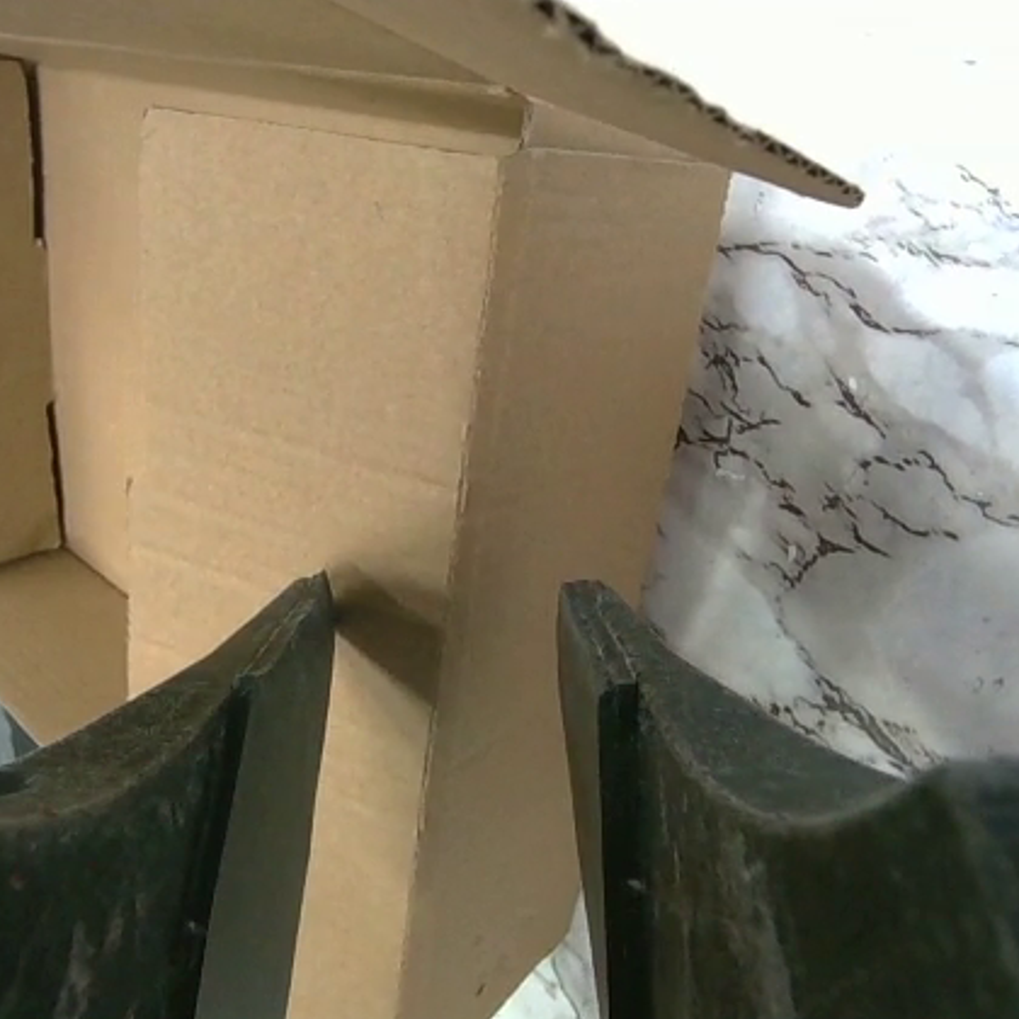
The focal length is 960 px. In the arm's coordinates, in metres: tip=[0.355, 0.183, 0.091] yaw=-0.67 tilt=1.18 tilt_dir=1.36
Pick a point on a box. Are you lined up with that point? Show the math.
Box: pixel (277, 248)
Going straight down, the gripper lands at: (446, 594)
Offset right in the image ≈ -0.007 m
Offset up in the image ≈ 0.051 m
Image right, in the arm's axes = (cos(yaw), sin(yaw)) = (cos(-0.67), sin(-0.67)) = (0.784, -0.621)
Image up, in the arm's axes = (-sin(yaw), cos(yaw)) = (0.621, 0.784)
Move = offset right × image right + offset up × image up = -0.007 × (0.784, -0.621) + 0.051 × (0.621, 0.784) = (0.026, 0.044) m
New position = tip + move = (0.355, 0.183) + (0.026, 0.044) = (0.381, 0.227) m
Length of the move = √(0.026² + 0.044²) = 0.051 m
Lined up (within 0.02 m)? 0.051 ≥ 0.02, so no
